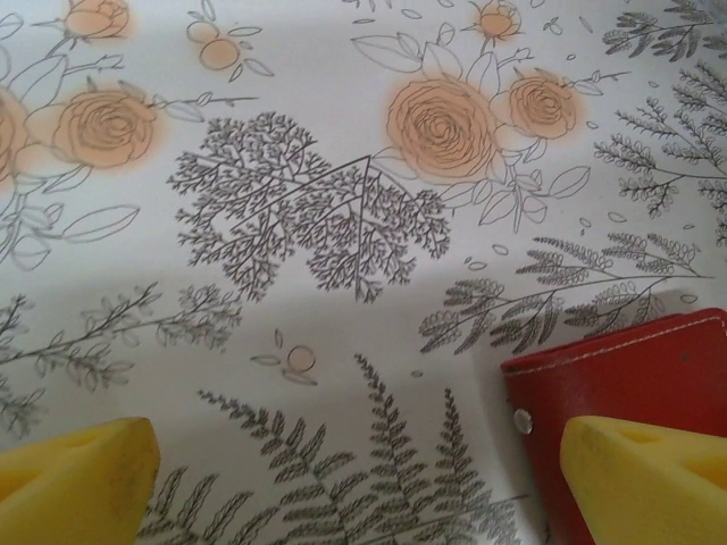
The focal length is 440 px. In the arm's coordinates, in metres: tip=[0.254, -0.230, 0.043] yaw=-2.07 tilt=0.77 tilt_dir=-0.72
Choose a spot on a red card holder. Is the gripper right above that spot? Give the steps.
Red card holder: at (657, 374)
Where the gripper would land: (353, 428)
Error right in the picture ≈ 0.082 m
Error up in the picture ≈ 0.013 m
Picture right, in the arm's axes = (cos(yaw), sin(yaw)) = (cos(-2.07), sin(-2.07)) = (-0.479, -0.878)
Picture up, in the arm's axes = (-sin(yaw), cos(yaw)) = (0.878, -0.479)
Move = error right · picture right + error up · picture up = 0.082 · (-0.479, -0.878) + 0.013 · (0.878, -0.479) = (-0.028, -0.078) m
Target = tip + move = (0.254, -0.230) + (-0.028, -0.078) = (0.226, -0.308) m
Length of the move = √((-0.028)² + (-0.078)²) = 0.083 m
Lined up (within 0.02 m)? 0.083 ≥ 0.02, so no
